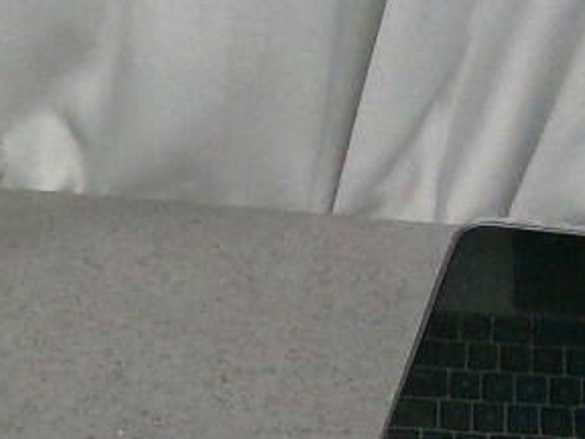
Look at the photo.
Tell me if the spot at pixel [232, 120] is nearer to the camera than 500mm.
Options: No | Yes
Answer:
No
The spot at pixel [70, 240] is how far from the camera?
Options: 657mm | 329mm | 465mm | 928mm
Answer:
657mm
I want to know how far the spot at pixel [431, 220] is from the camera.
Options: 761mm | 231mm | 127mm | 419mm
Answer:
761mm
Nearer to camera: the spot at pixel [131, 171], or the spot at pixel [492, 318]?
Options: the spot at pixel [131, 171] | the spot at pixel [492, 318]
Answer:
the spot at pixel [492, 318]
